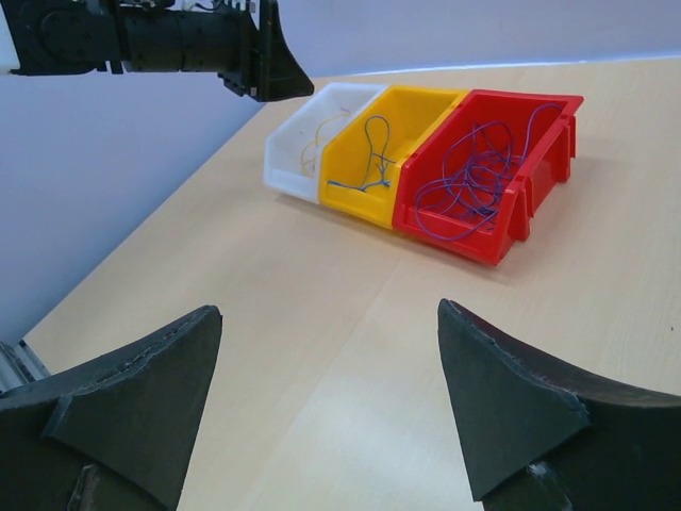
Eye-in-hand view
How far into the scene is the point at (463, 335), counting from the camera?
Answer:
Approximately 4.7in
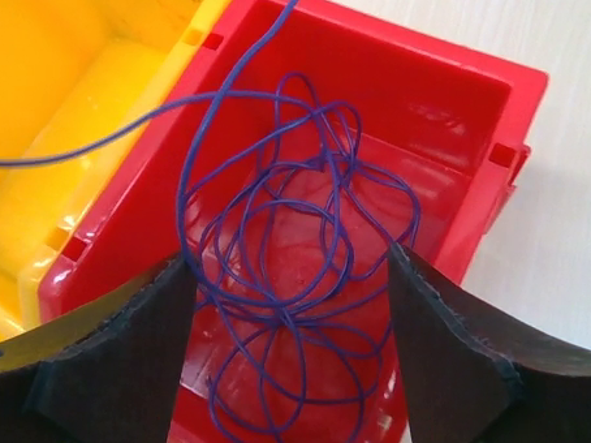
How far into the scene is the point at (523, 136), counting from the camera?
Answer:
Approximately 6.4in
